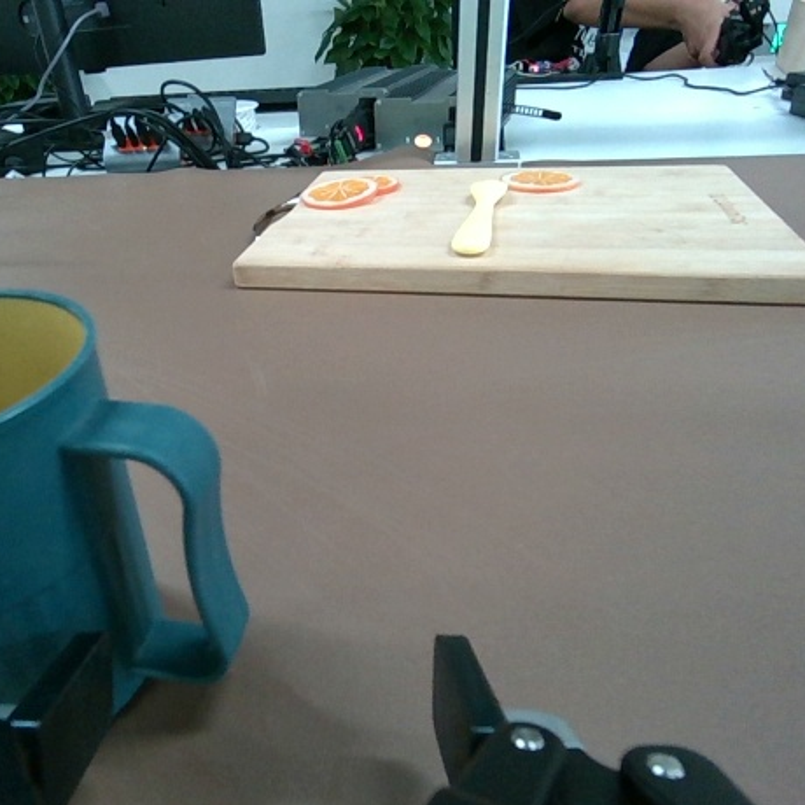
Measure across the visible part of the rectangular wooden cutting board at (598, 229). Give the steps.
Actual span ≈ 32.4 cm
Endpoints: (278, 221), (796, 235)
Span in the image = √((796 − 278)² + (235 − 221)²) = 518 px
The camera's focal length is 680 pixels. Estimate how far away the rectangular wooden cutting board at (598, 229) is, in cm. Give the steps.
Distance from the camera = focal length × actual span ÷ span in the image = 680 × 32.4 ÷ 518 = 42.5 cm
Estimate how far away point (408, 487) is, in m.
0.251
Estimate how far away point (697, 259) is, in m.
0.372
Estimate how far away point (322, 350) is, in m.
0.349
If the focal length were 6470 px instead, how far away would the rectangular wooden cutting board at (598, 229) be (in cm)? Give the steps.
Distance from the camera = focal length × actual span ÷ span in the image = 6470 × 32.4 ÷ 518 = 404.7 cm
